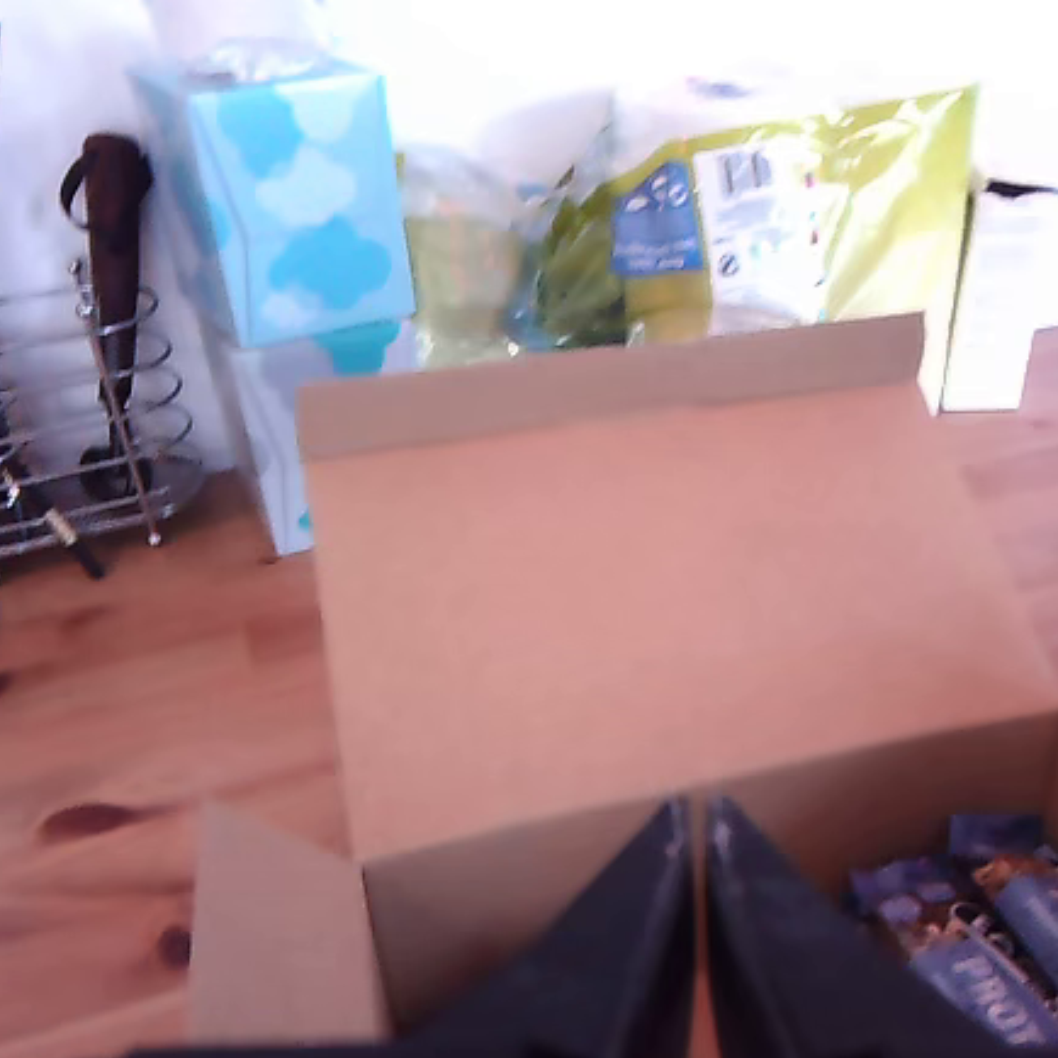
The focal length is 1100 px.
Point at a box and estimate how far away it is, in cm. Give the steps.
Location: (273, 169)
Opposite edges: (258, 84), (294, 337)
Apparent span = √((294 − 258)² + (337 − 84)²) = 256 px
Physical span ≈ 12.0 cm
Depth = focal length × physical span ÷ apparent span = 1100 × 12.0 ÷ 256 = 51.6 cm
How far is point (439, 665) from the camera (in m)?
0.341
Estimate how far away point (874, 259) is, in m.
0.687
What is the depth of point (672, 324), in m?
0.652
